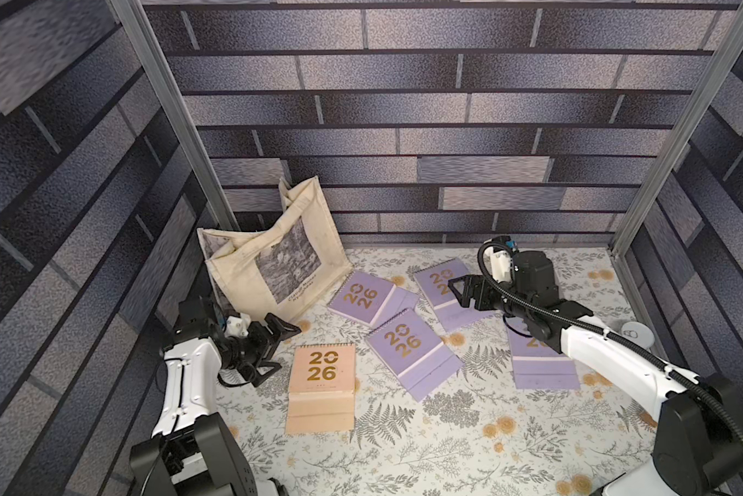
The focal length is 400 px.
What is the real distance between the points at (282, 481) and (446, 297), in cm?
58.7
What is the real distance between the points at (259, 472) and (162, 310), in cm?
41.7
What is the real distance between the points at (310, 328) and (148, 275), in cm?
38.3
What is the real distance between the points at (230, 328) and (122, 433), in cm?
28.8
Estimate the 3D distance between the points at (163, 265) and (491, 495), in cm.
86.3
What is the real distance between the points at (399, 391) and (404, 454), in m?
0.143
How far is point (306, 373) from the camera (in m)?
0.941
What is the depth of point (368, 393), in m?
0.937
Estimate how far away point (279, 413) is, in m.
0.905
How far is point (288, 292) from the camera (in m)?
1.013
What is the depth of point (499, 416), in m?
0.897
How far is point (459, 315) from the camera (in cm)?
107.1
